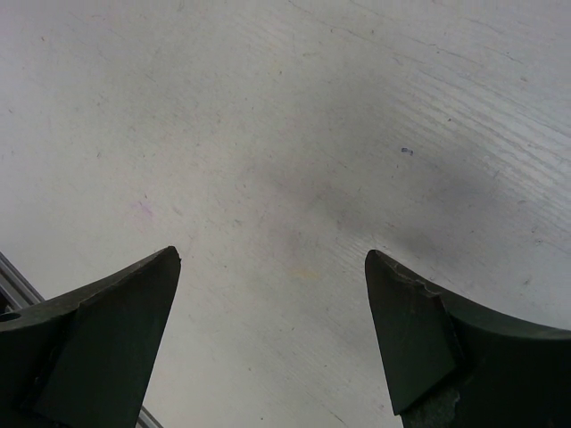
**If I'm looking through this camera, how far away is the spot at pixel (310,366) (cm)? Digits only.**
25.7

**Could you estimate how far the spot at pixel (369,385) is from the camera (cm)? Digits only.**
23.8

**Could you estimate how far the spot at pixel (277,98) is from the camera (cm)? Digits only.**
23.3

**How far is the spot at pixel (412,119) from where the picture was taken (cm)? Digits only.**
19.9

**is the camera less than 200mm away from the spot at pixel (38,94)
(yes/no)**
no

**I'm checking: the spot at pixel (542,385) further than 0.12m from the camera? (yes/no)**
no

